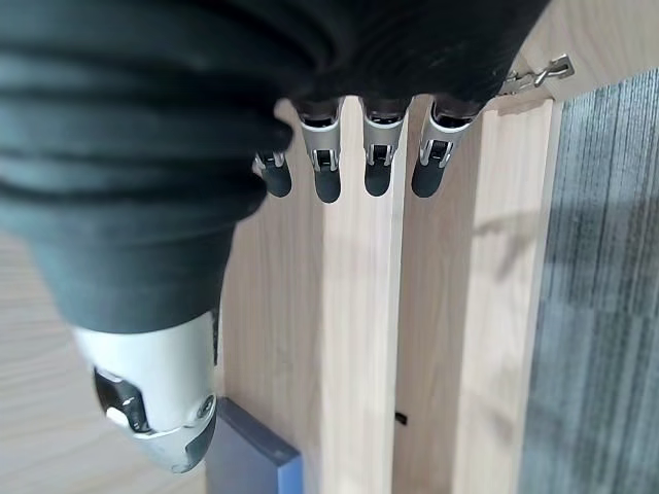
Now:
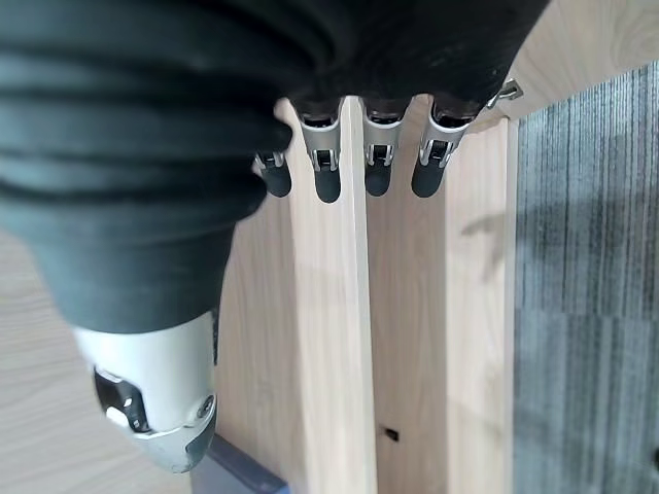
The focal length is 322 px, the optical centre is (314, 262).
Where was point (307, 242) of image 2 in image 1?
[336, 213]
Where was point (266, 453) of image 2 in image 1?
[278, 422]
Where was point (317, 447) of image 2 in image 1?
[331, 420]
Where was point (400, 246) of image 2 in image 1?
[424, 230]
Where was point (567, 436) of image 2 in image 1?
[581, 434]
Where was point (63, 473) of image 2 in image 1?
[81, 426]
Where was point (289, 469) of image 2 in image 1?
[304, 439]
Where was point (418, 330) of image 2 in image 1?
[436, 317]
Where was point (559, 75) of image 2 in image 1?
[615, 54]
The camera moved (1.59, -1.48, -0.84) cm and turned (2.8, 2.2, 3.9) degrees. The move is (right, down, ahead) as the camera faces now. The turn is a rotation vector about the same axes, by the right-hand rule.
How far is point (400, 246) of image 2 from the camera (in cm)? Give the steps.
In image 1: (424, 230)
Lens distortion: small
With the camera's turn undone = (424, 230) rotated by (-2.8, -2.2, -3.9) degrees = (408, 239)
Disparity in x = 408 - 400 = 8 px, too small to triangulate
Depth ≈ 69.8 cm
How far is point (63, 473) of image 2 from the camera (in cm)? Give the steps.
In image 1: (81, 426)
Lens distortion: small
With the camera's turn undone = (81, 426) rotated by (-2.8, -2.2, -3.9) degrees = (68, 469)
Disparity in x = 68 - 63 = 5 px, too small to triangulate
Depth ≈ 41.2 cm
